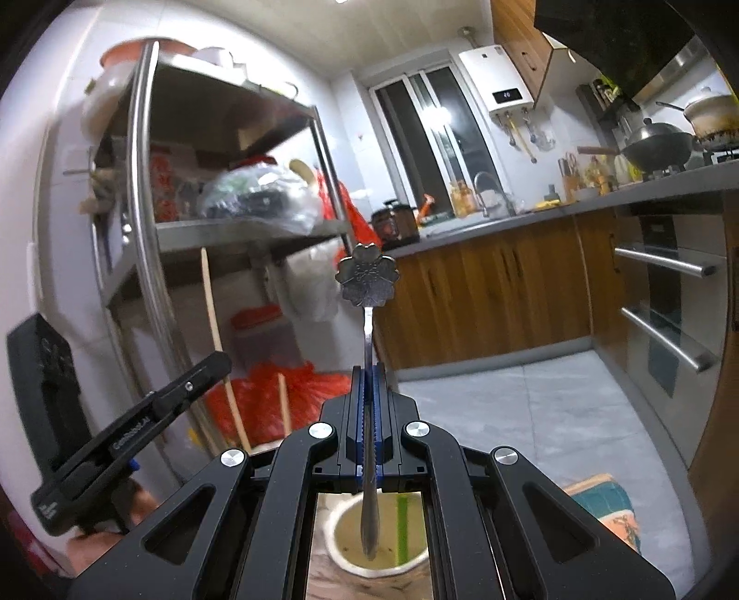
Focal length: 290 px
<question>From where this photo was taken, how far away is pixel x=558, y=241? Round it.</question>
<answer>116 cm</answer>
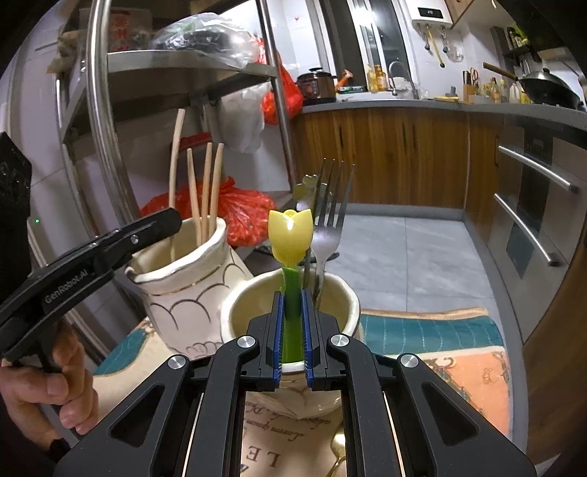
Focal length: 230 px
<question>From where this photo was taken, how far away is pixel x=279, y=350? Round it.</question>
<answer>8 cm</answer>
